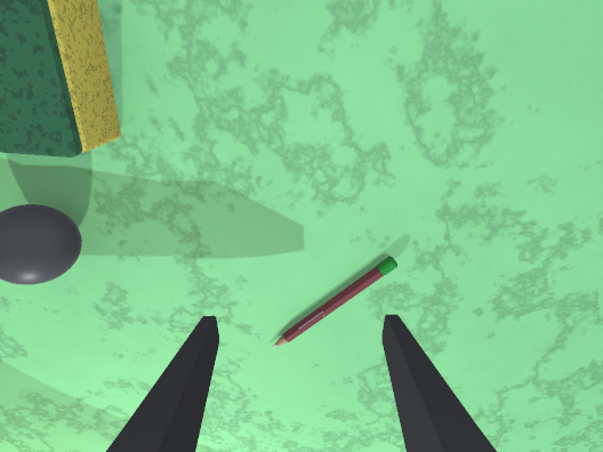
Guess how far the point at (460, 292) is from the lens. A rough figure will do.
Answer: about 8 inches
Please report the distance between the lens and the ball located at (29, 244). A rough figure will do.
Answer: about 6 inches
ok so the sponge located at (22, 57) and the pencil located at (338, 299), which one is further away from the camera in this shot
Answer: the pencil
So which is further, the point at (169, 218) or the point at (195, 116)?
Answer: the point at (169, 218)
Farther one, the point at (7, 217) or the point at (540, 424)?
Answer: the point at (540, 424)
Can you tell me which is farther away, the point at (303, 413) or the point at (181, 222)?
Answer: the point at (303, 413)
